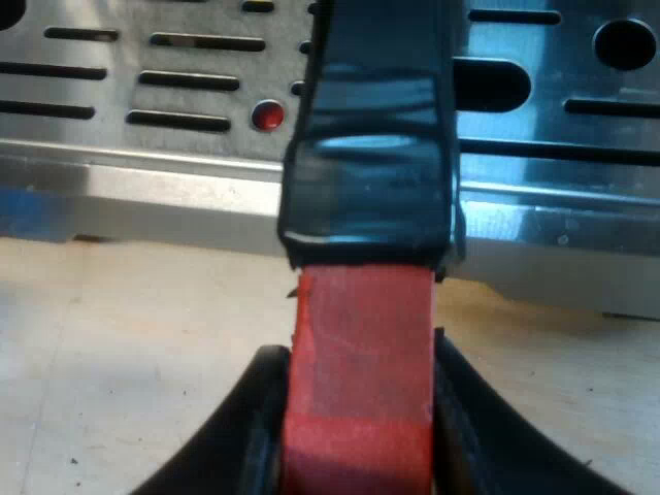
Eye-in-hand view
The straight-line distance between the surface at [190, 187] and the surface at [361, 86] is 124 millimeters.
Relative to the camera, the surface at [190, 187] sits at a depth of 209 millimeters.
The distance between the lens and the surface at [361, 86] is 98 millimeters.
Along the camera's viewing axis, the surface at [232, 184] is 207 millimeters out.
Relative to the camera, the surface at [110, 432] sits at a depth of 241 millimeters.
